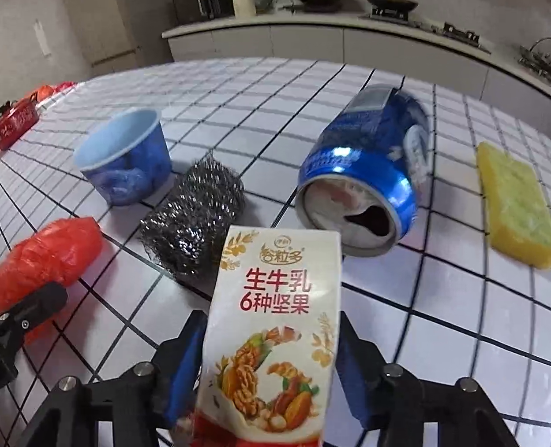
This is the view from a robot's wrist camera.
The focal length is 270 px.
Which sits closer to the camera, the surface at (71,316) or the surface at (332,340), in this frame?
=> the surface at (332,340)
Depth of the surface at (238,328) from the viewer in m? A rough figure will do.
=> 0.09 m
So how far is the surface at (238,328) from the surface at (381,293) in m? A rough figure will do.
=> 0.08 m
How much farther off is the surface at (199,45) than the surface at (76,87) in m? A rough figure will do.
=> 0.90 m
So how far away from us is the surface at (54,128) in this picture in m? A rough figure will do.
=> 0.39 m
